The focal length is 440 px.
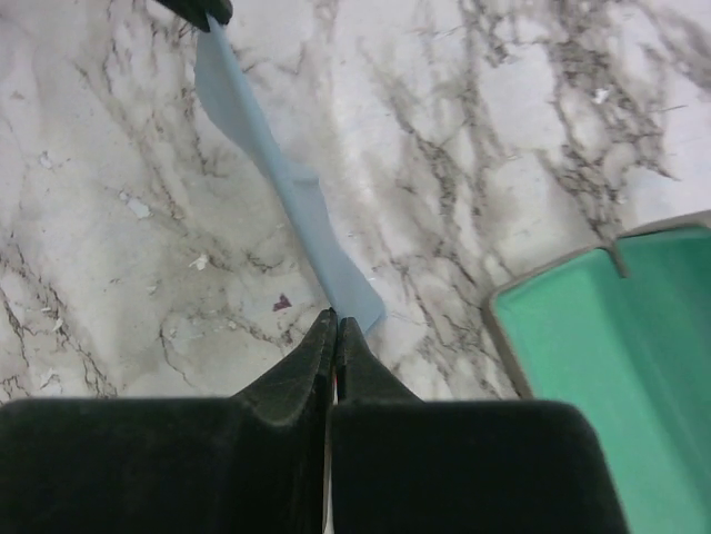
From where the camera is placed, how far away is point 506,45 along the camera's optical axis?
22.7cm

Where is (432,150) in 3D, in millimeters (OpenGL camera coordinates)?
(38, 61, -223)

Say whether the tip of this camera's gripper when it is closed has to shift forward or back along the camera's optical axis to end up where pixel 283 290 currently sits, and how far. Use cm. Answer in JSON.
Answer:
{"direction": "forward", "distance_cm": 6.8}

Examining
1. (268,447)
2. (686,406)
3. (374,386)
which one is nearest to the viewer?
(268,447)

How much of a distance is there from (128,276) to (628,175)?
26.1cm

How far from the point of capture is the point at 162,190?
220 mm

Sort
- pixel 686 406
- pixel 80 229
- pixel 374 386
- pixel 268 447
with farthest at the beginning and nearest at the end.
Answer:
pixel 80 229 → pixel 686 406 → pixel 374 386 → pixel 268 447

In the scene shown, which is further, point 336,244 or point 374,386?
point 336,244

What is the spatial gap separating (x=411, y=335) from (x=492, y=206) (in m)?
0.08

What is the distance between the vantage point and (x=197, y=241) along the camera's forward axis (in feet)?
0.72

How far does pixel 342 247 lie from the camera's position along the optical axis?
0.22m

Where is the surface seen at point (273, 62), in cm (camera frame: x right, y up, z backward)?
(-4.4, 10.7, -22.5)

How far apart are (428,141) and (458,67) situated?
43 millimetres

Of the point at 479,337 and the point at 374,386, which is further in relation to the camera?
the point at 479,337

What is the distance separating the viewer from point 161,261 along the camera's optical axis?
218 mm

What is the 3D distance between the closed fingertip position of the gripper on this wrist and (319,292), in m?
0.07

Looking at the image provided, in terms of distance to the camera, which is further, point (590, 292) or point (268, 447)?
point (590, 292)

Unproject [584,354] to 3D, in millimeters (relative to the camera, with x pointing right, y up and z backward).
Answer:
(109, -40, -208)

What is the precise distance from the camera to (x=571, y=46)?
227mm

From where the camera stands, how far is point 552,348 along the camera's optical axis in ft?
0.68

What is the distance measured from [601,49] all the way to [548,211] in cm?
9.2

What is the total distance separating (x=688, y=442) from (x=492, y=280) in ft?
0.38

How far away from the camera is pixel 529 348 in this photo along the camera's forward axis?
207 mm

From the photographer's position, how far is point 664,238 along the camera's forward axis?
6.84 inches

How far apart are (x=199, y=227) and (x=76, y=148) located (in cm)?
7.6

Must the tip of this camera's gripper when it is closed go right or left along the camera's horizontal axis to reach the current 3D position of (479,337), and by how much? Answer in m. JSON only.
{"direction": "right", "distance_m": 0.066}

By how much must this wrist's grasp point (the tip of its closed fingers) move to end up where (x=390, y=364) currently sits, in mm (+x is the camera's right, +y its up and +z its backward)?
(21, -27, -67)
